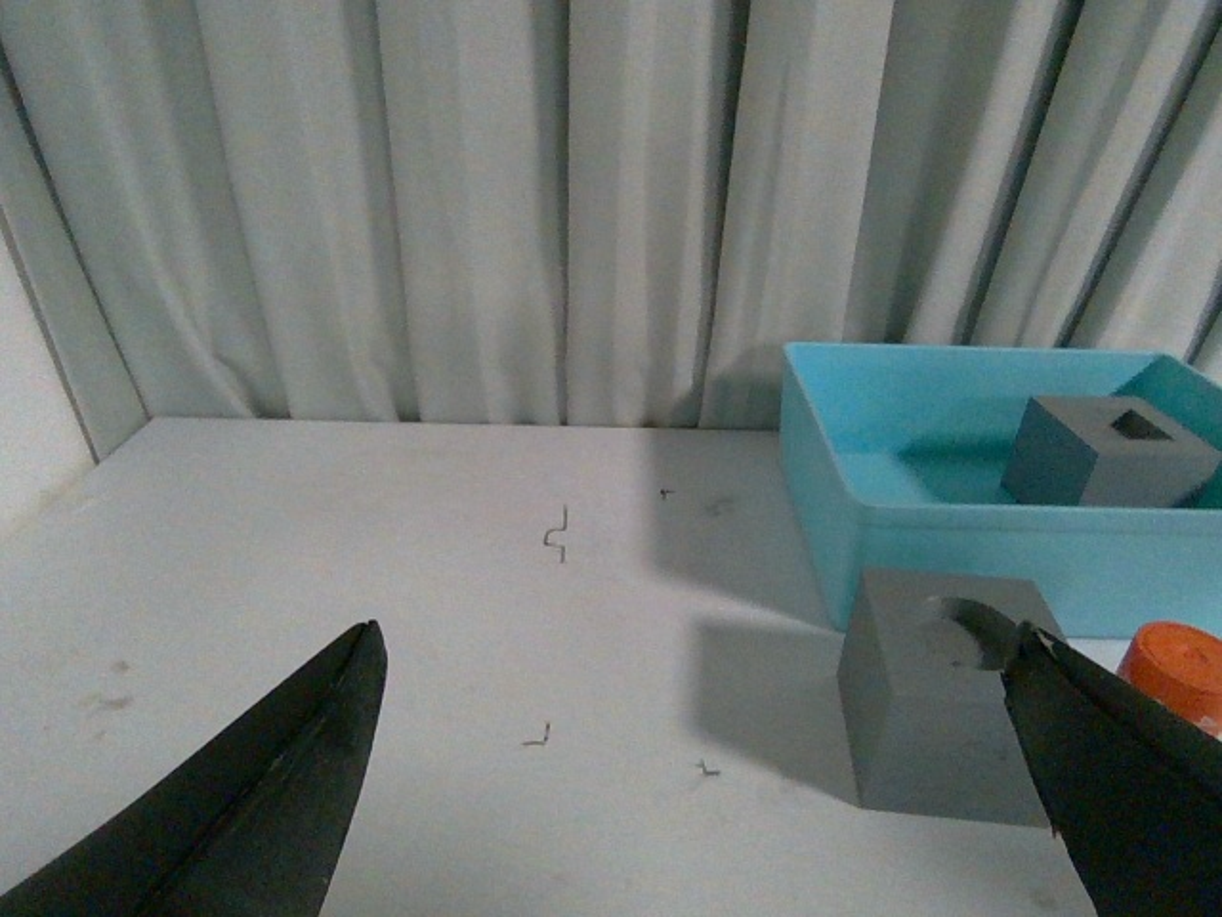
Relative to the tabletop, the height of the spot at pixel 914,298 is 13 cm.
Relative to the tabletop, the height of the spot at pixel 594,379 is 5 cm.
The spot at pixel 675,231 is 18 cm above the tabletop.
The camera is 34 cm above the tabletop.
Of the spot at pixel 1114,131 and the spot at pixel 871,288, the spot at pixel 1114,131 is higher.
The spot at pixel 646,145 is 24 cm above the tabletop.
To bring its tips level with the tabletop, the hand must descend 26 cm.
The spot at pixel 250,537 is 0 cm above the tabletop.
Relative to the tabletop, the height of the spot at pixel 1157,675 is 7 cm.
